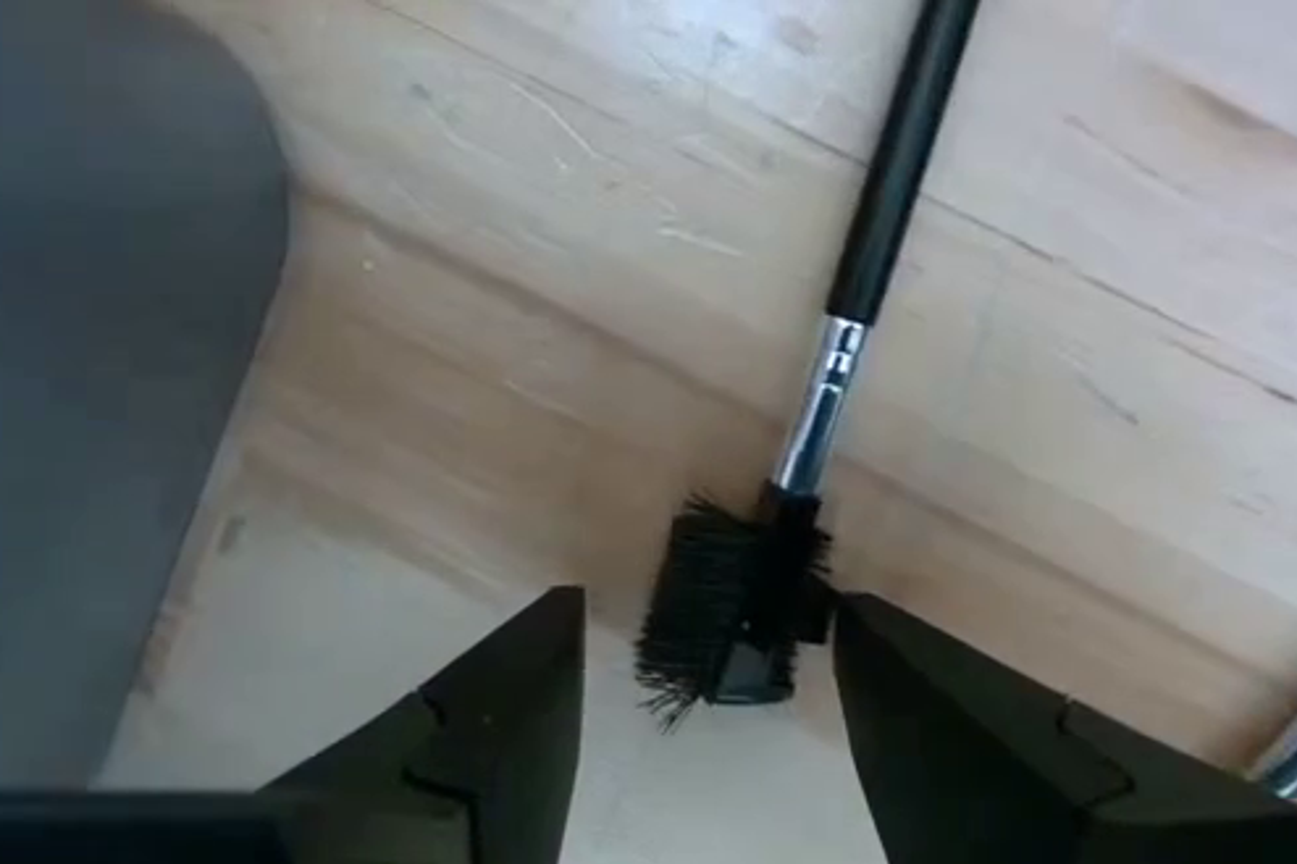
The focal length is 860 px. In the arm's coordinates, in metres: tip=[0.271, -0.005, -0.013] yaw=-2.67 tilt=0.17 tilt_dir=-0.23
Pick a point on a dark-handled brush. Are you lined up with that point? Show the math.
Dark-handled brush: pixel (804, 487)
Where the gripper would land: (715, 622)
Offset right in the image ≈ 0.010 m
Offset up in the image ≈ 0.018 m
Image right, in the arm's axes = (cos(yaw), sin(yaw)) = (cos(-2.67), sin(-2.67)) = (-0.891, -0.454)
Image up, in the arm's axes = (-sin(yaw), cos(yaw)) = (0.454, -0.891)
Move = offset right · image right + offset up · image up = 0.010 · (-0.891, -0.454) + 0.018 · (0.454, -0.891) = (-0.001, -0.021) m
Goal = tip + move = (0.271, -0.005) + (-0.001, -0.021) = (0.270, -0.026) m
Distance to move = √((-0.001)² + (-0.021)²) = 0.021 m
Lined up (within 0.02 m)? 0.021 ≥ 0.02, so no
